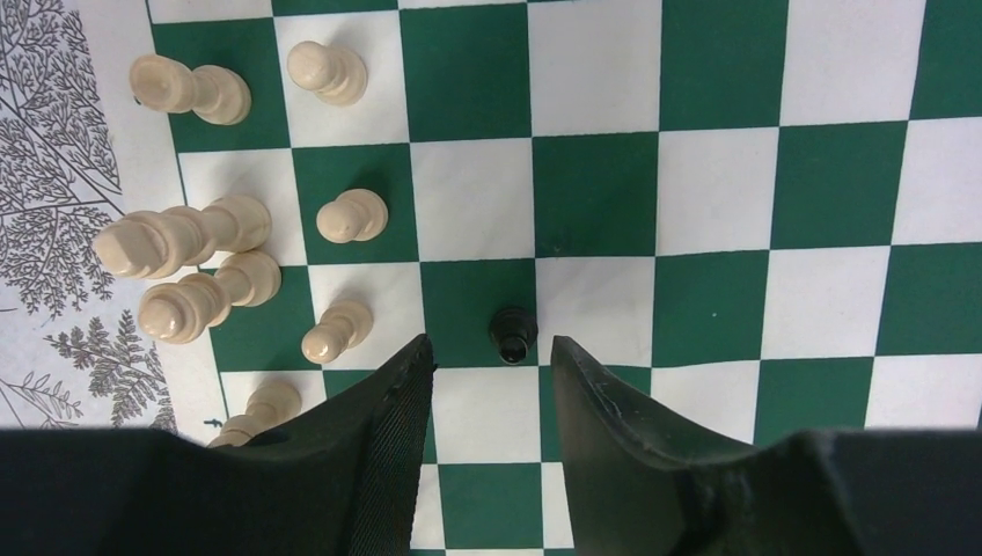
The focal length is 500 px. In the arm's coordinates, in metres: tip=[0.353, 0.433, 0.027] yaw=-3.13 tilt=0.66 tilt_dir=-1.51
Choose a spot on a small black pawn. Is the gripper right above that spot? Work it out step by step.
Small black pawn: at (513, 329)
Going straight down, the gripper lands at: (494, 338)
Offset right in the image ~ 0.006 m
Offset up in the image ~ 0.002 m
Image right, in the arm's axes = (cos(yaw), sin(yaw)) = (cos(-3.13), sin(-3.13)) = (-1.000, -0.012)
Image up, in the arm's axes = (-sin(yaw), cos(yaw)) = (0.012, -1.000)
Move = offset right * image right + offset up * image up = 0.006 * (-1.000, -0.012) + 0.002 * (0.012, -1.000) = (-0.006, -0.002) m
New position = tip + move = (0.353, 0.433) + (-0.006, -0.002) = (0.347, 0.431) m
Length of the move = sqrt((-0.006)**2 + (-0.002)**2) = 0.006 m
Lined up (within 0.02 m)? 0.006 < 0.02, so yes
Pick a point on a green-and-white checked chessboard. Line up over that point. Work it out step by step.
Green-and-white checked chessboard: at (669, 170)
Going straight down, the gripper lands at: (494, 338)
Offset right in the image ~ 0.053 m
Offset up in the image ~ 0.050 m
Image right, in the arm's axes = (cos(yaw), sin(yaw)) = (cos(-3.13), sin(-3.13)) = (-1.000, -0.012)
Image up, in the arm's axes = (-sin(yaw), cos(yaw)) = (0.012, -1.000)
Move = offset right * image right + offset up * image up = 0.053 * (-1.000, -0.012) + 0.050 * (0.012, -1.000) = (-0.052, -0.051) m
New position = tip + move = (0.353, 0.433) + (-0.052, -0.051) = (0.301, 0.382) m
Length of the move = sqrt((-0.052)**2 + (-0.051)**2) = 0.073 m
Already lined up (within 0.02 m)? 0.073 >= 0.02, so no
